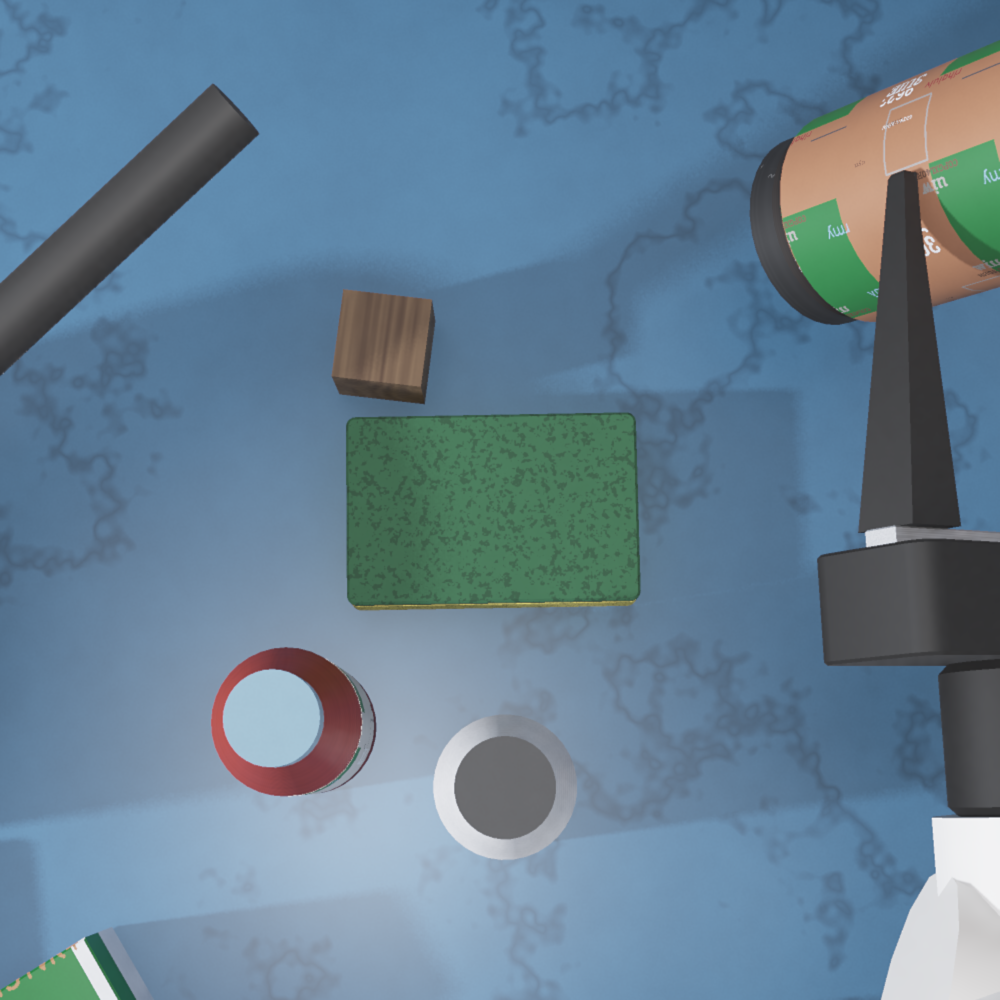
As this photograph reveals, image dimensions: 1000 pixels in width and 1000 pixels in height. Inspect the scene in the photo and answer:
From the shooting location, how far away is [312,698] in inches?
22.83

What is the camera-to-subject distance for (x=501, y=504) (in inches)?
26.82

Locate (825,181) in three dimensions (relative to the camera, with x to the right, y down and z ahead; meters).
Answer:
(0.106, -0.104, 0.609)

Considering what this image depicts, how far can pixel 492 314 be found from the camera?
0.718 metres

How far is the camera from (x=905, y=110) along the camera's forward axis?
58.7cm

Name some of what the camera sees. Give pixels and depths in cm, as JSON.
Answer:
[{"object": "block", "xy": [383, 346], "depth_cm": 68.3}, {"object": "bottle", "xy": [292, 723], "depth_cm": 57.9}]

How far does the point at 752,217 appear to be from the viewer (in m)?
0.641

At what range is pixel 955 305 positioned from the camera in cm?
71.8

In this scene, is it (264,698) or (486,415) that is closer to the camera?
(264,698)

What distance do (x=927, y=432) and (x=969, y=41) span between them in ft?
0.808

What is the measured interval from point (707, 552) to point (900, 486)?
0.532ft

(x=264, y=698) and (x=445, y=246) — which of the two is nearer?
(x=264, y=698)

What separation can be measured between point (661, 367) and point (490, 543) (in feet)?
0.326

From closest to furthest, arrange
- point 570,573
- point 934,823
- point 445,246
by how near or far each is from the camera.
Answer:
point 934,823, point 570,573, point 445,246

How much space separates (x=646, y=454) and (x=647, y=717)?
0.099 m

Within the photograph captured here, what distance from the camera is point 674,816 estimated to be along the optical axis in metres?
0.690

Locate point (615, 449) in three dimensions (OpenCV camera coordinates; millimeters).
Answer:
(42, -18, 684)

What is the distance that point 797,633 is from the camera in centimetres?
70.0
